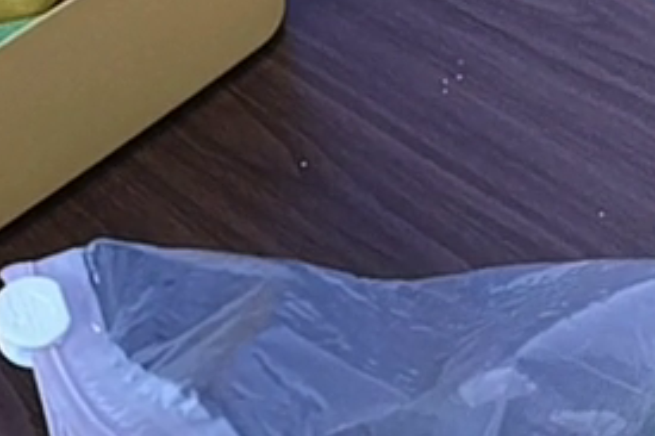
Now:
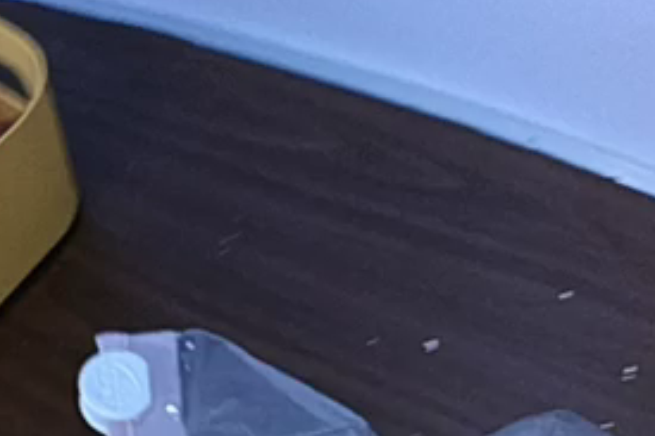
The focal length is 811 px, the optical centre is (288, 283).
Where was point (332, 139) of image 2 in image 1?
[568, 2]
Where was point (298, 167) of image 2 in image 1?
[531, 23]
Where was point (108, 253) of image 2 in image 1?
[311, 71]
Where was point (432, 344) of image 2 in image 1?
out of view
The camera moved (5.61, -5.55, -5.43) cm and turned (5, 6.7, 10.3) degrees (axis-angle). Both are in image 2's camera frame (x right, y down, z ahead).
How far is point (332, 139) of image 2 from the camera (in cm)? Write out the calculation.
In image 1: (568, 2)
Lens distortion: too large to triangulate
Depth ≈ 52.8 cm
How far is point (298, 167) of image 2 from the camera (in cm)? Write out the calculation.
In image 1: (531, 23)
Lens distortion: too large to triangulate
Depth ≈ 51.6 cm
